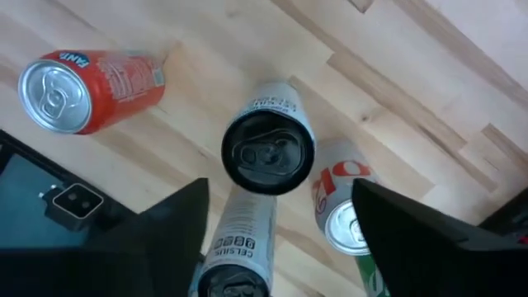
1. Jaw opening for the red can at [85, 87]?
about 6.4 centimeters
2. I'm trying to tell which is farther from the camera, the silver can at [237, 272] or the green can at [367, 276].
the green can
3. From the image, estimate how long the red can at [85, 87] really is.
about 12.1 centimeters
